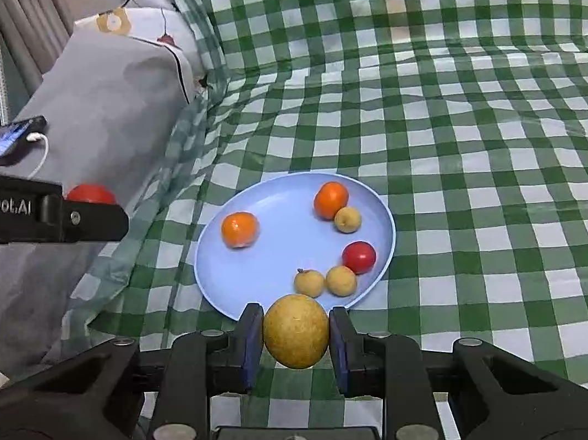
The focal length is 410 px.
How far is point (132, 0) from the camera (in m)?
0.65
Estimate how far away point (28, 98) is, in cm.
81.6
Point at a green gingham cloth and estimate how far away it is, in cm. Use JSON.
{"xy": [451, 33], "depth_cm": 62.7}
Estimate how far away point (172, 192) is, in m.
0.50
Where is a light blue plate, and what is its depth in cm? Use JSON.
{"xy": [295, 239], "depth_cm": 42.0}
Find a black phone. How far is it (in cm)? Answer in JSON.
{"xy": [2, 144], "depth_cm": 39.2}
